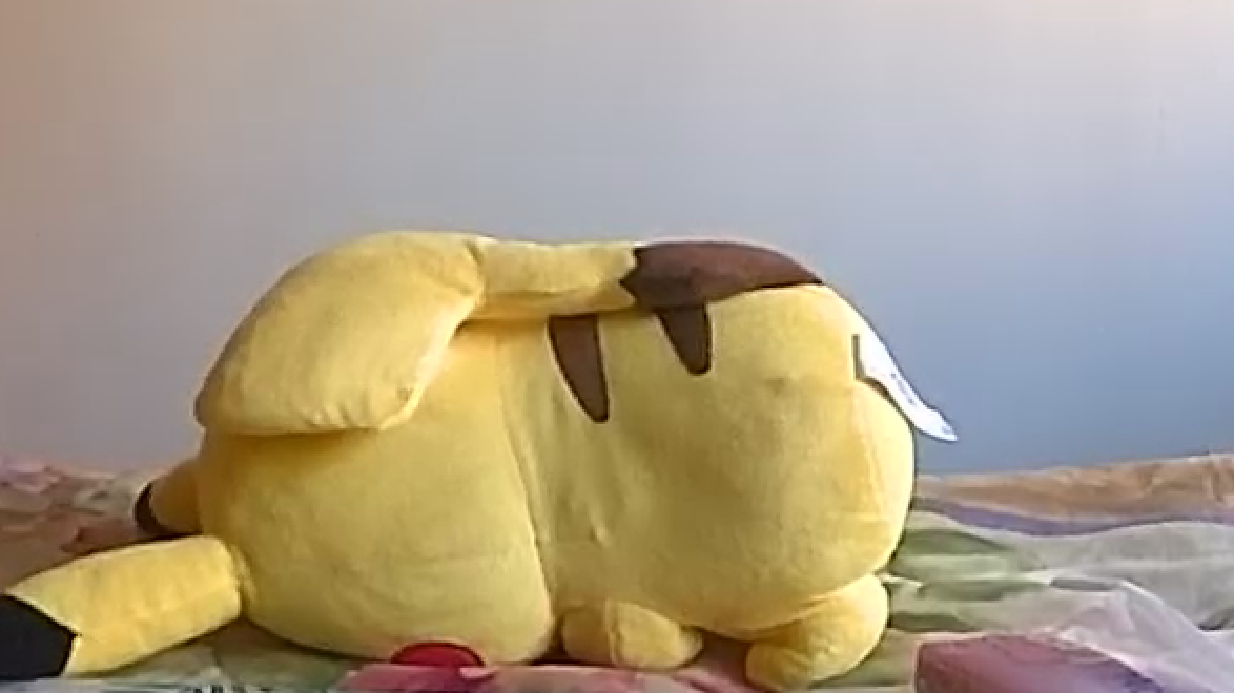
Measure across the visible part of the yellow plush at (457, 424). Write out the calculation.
True size ≈ 21.1 cm
Edge pixels: (454, 642), (460, 237)
Apparent size = sqrt((460 - 454)^2 + (642 - 237)^2) = 405 px
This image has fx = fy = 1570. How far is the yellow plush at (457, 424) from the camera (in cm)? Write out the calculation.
Distance = focal length * true size / apparent size = 1570 * 21.1 / 405 = 81.8 cm
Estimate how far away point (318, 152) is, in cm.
179.5
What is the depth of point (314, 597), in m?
0.775
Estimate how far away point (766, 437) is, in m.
0.760
